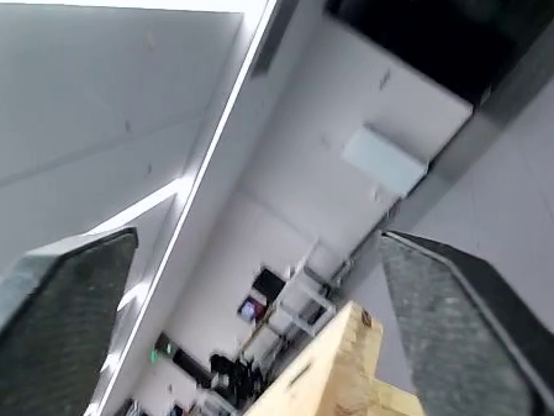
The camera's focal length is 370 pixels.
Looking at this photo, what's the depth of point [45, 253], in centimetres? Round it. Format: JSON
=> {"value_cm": 7}
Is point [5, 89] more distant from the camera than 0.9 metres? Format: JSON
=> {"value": true}
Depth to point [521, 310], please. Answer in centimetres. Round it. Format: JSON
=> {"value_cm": 6}
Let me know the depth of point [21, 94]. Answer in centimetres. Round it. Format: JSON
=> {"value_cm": 189}
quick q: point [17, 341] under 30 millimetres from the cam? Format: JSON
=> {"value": false}
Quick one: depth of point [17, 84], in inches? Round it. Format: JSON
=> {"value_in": 73}
